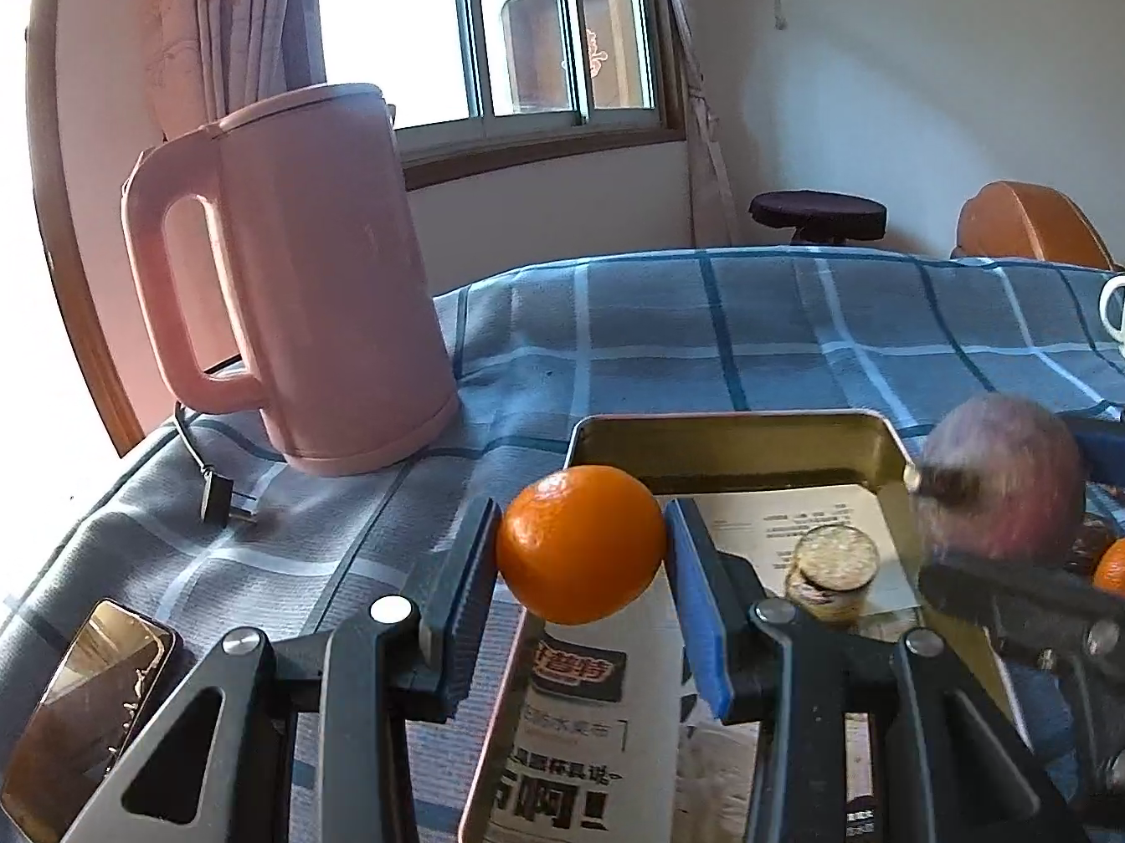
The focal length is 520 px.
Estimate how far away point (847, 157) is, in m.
2.10
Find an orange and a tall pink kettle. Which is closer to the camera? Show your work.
Orange: pixel (583, 533), depth ≈ 10.0 cm
Tall pink kettle: pixel (300, 181), depth ≈ 23.0 cm
Comparison: 10.0 < 23.0
Closer to the camera: orange
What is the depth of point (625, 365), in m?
0.36
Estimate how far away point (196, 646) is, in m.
0.17
